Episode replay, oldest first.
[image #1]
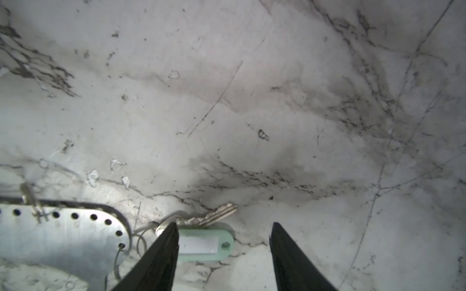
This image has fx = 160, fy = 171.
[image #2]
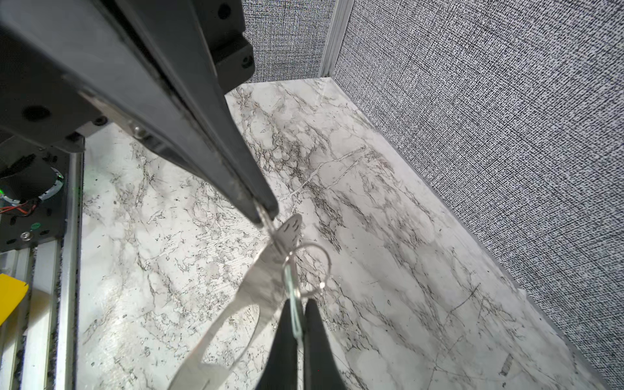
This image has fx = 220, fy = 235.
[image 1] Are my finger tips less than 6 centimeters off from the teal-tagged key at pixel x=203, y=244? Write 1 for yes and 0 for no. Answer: 1
